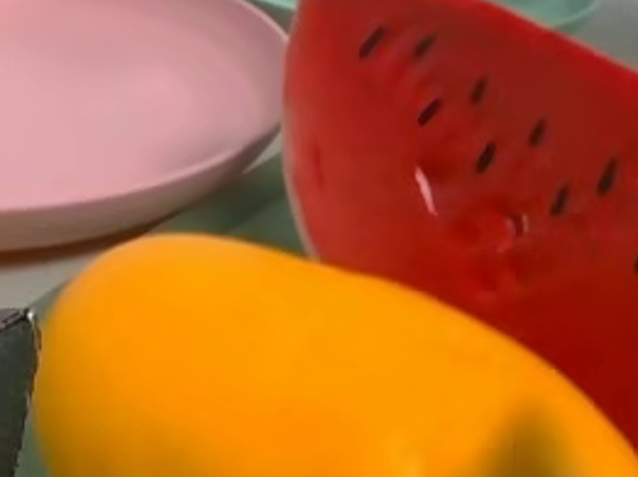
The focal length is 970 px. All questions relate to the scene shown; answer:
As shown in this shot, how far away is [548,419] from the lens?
0.389 ft

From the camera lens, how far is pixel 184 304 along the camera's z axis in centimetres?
14.1

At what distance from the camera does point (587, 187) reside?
0.180m

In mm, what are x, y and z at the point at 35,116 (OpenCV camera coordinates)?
(-89, -38, 301)

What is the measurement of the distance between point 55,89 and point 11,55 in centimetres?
3.1

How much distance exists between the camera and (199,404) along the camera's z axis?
127 millimetres

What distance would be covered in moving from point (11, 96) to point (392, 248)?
0.531ft

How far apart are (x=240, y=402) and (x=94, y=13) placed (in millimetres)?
274

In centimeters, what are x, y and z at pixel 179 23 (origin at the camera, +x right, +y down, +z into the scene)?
(-5.2, -8.0, 35.8)

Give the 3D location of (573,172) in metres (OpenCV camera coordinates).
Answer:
(0.047, -0.012, 0.183)

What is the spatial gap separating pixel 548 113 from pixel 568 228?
0.075ft

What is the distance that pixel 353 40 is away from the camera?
0.702 ft

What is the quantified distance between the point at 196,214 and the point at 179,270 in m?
0.116

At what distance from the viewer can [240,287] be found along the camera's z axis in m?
0.143

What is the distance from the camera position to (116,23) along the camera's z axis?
364 millimetres

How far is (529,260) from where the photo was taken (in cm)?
18.7

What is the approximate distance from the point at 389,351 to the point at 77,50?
248 millimetres

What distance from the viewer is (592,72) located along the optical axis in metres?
0.182
